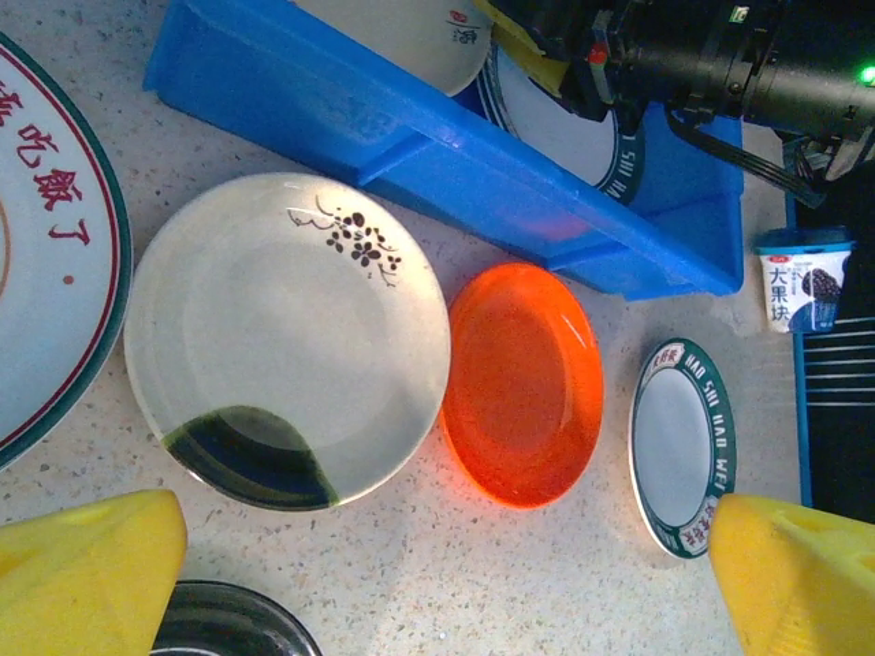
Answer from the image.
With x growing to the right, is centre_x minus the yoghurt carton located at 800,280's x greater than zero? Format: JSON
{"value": "no"}
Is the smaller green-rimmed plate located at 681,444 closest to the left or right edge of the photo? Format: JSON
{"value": "right"}
